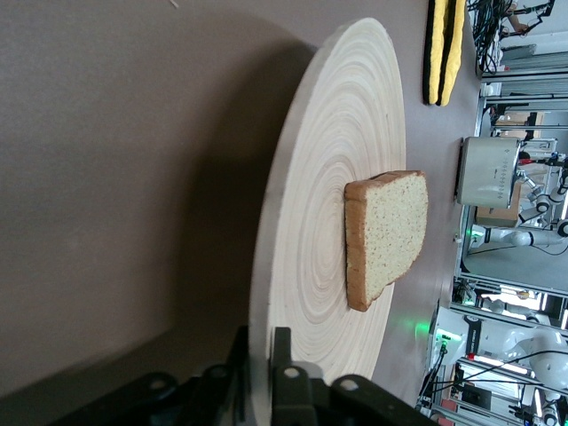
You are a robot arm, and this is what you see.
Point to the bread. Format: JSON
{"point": [390, 231]}
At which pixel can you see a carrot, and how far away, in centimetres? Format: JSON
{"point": null, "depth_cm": null}
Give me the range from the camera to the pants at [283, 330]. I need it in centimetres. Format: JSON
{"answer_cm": null}
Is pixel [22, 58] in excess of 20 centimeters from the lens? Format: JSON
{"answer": false}
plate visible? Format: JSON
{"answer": true}
